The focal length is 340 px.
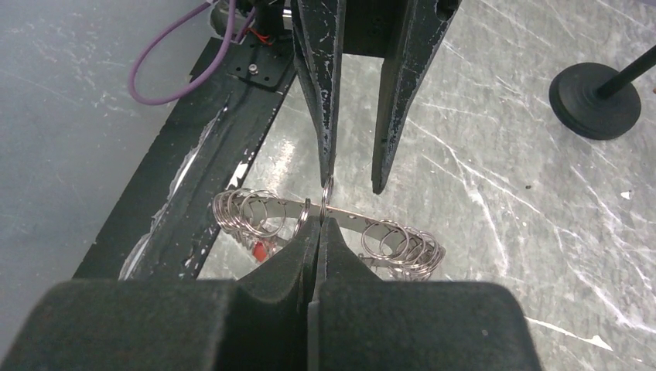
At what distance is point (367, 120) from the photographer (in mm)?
424

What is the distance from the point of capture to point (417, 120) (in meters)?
0.426

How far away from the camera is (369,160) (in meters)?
0.406

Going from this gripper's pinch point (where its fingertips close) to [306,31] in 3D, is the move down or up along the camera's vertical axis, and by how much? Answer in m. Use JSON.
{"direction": "up", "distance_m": 0.077}

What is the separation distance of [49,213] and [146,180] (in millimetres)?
109

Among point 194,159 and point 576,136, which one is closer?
point 194,159

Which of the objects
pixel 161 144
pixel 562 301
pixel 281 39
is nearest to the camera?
pixel 562 301

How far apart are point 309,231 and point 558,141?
425 mm

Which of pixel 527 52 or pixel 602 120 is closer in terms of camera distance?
pixel 602 120

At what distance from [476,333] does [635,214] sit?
1.642 feet

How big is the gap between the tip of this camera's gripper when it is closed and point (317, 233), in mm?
28

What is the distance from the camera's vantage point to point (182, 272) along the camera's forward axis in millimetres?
356

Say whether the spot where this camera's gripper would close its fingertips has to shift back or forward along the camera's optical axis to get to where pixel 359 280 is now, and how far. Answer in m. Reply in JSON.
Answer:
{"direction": "back", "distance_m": 0.070}

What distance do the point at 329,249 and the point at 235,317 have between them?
0.069 m

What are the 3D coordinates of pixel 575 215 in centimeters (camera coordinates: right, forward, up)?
(28.4, 39.0, -3.7)

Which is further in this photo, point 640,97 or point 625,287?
point 640,97

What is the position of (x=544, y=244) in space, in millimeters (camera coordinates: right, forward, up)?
(239, 378, -69)

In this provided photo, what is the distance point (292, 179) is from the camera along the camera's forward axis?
39.5 centimetres

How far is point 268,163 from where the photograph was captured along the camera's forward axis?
0.401 metres

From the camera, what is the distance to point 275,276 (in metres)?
0.083

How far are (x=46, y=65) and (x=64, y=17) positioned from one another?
8.0cm

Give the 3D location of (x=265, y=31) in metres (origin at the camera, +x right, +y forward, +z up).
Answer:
(-0.089, 0.435, 0.199)

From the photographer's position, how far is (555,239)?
1.247ft

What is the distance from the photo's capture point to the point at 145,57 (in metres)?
0.441

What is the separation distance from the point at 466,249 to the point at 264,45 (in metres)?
0.360

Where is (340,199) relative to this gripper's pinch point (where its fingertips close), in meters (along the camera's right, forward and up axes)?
(0.014, 0.239, 0.000)

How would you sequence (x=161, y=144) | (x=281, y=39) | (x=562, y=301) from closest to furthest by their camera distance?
(x=562, y=301) → (x=161, y=144) → (x=281, y=39)
